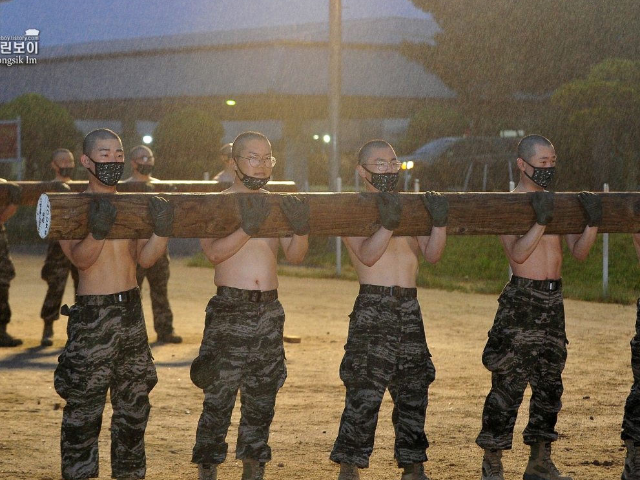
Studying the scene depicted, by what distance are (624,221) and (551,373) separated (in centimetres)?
110

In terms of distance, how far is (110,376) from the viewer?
19.2 ft

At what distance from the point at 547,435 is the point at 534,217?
1413 millimetres

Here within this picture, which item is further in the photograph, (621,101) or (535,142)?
(621,101)

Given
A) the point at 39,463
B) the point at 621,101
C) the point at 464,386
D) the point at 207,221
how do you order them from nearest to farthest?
the point at 207,221 < the point at 39,463 < the point at 464,386 < the point at 621,101

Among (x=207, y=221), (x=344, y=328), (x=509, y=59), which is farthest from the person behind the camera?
(x=509, y=59)

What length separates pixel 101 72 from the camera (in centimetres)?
3662

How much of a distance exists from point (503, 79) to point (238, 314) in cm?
2987

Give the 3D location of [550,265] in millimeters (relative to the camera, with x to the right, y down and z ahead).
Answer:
(1487, 167, 6592)

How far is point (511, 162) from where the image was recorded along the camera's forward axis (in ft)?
93.3

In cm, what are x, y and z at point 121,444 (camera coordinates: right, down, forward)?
(-116, 119, 591)

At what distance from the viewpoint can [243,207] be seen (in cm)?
583

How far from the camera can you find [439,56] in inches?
1374

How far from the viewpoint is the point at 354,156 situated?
148 ft

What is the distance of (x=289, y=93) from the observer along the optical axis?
108 feet

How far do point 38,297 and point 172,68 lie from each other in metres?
19.9

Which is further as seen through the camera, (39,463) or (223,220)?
(39,463)

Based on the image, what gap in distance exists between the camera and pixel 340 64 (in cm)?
2147

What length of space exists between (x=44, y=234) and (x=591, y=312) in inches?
422

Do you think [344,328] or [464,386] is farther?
[344,328]

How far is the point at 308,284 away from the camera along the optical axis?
61.1ft

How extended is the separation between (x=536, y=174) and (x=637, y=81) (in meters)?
22.2

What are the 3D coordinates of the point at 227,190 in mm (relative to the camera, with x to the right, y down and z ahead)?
(-575, -307, 6298)
